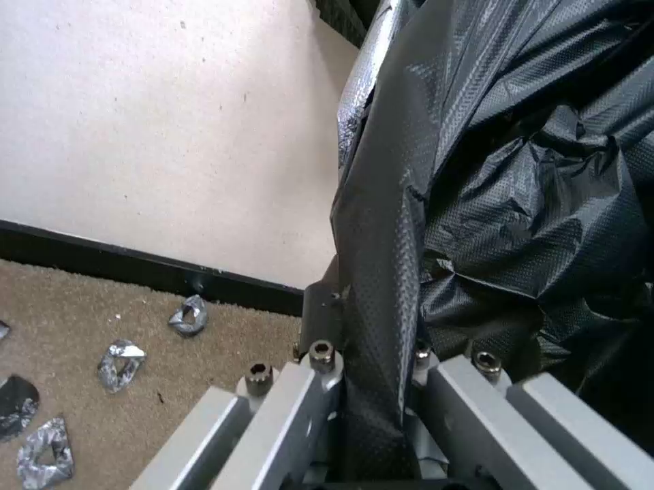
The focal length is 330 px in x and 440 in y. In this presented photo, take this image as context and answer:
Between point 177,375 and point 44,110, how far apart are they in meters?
0.301

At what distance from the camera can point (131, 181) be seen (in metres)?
0.439

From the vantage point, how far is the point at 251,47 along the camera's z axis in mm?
368

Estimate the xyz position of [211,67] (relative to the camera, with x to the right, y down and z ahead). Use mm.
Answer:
(-130, -154, 374)

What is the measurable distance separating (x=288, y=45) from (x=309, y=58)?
0.087ft

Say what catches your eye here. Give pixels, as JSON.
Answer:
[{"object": "film", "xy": [518, 204]}]

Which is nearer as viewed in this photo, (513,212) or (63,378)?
(513,212)

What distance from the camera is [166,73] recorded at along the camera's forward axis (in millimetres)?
372

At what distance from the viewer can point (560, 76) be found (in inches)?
6.12

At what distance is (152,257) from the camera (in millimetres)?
517

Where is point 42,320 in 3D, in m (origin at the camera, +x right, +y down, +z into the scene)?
(-0.391, 0.074, 0.454)

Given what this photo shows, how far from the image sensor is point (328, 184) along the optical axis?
18.95 inches

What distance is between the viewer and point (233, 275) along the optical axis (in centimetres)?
56.1

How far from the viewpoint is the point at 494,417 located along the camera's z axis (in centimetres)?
7.5

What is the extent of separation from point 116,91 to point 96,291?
0.823 feet

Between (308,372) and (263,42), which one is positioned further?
(263,42)

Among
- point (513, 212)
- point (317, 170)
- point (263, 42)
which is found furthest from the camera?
point (317, 170)

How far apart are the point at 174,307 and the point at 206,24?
13.37 inches
